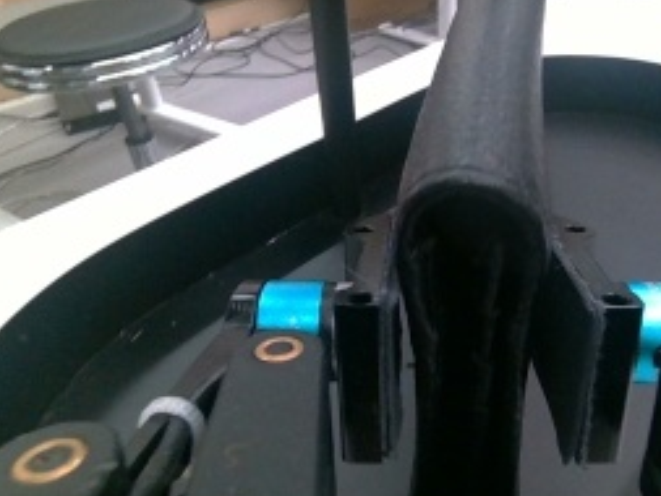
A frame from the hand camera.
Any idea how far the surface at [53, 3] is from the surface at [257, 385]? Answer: Just about 1.732 m.
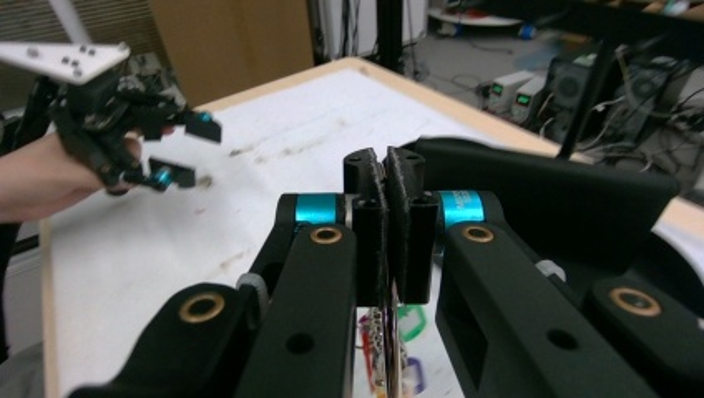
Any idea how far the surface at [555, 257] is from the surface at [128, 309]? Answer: Just about 0.379 m.
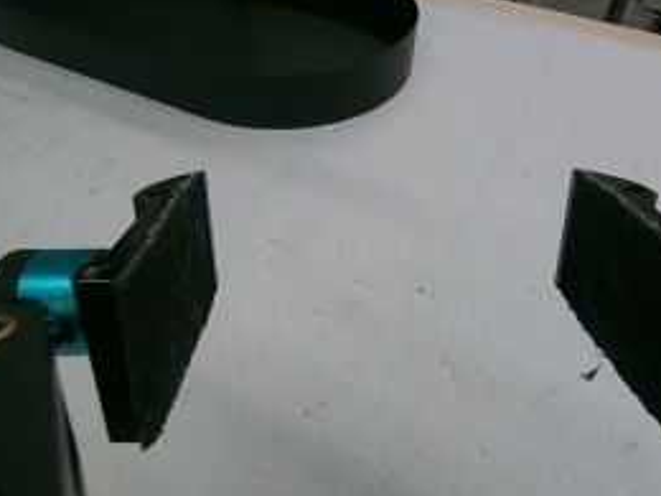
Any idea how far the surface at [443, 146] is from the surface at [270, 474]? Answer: Just about 0.173 m.
